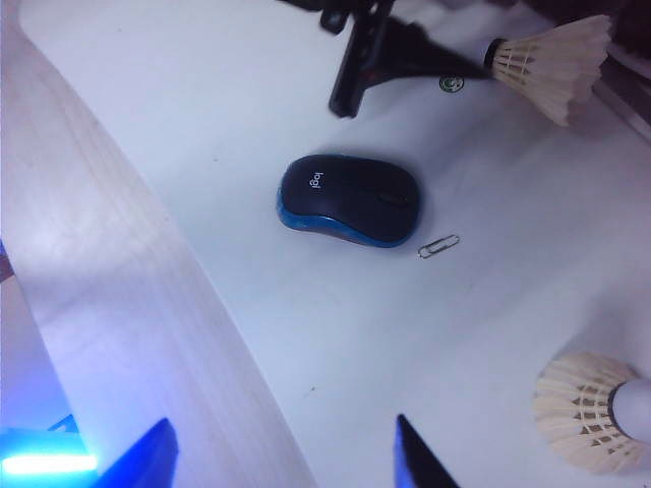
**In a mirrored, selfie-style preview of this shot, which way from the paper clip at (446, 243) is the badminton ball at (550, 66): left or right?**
Left

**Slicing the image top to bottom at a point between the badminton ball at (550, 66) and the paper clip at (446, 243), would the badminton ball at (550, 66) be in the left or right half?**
Right

